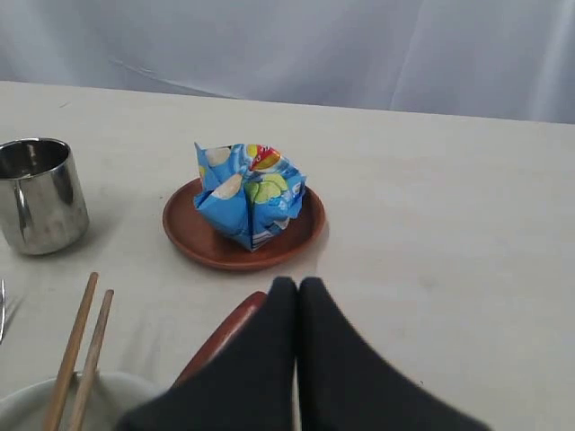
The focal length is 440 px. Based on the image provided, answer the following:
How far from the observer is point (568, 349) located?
1.077 ft

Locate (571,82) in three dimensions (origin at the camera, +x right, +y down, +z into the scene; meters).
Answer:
(0.498, -0.203, 0.780)

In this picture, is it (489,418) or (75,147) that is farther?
(75,147)

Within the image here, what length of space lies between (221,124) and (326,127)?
148mm

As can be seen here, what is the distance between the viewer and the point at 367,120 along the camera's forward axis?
65.4 centimetres

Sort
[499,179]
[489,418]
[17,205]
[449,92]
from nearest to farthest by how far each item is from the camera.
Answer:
1. [489,418]
2. [17,205]
3. [499,179]
4. [449,92]

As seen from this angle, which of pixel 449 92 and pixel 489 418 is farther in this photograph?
pixel 449 92

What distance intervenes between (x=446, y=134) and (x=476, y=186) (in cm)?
13.7

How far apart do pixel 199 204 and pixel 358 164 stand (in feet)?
0.830

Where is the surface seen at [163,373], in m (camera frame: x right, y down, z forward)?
(-0.081, 0.115, 0.293)

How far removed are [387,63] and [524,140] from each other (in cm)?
30.2

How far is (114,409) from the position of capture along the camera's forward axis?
0.244 m

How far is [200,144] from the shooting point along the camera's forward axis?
56.5 cm

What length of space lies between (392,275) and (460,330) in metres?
0.070

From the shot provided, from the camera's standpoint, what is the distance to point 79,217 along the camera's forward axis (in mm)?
389

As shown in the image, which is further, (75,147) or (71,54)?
(71,54)

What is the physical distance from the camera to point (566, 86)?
78.8 cm

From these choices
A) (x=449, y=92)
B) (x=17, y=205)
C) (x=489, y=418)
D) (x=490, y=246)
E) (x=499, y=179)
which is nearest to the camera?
(x=489, y=418)

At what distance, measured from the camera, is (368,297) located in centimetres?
36.1

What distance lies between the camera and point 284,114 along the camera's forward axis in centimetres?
65.4

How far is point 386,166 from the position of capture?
54.4 cm

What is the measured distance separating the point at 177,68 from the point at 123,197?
0.539m

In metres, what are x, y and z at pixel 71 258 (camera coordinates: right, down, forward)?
(-0.182, 0.051, 0.377)
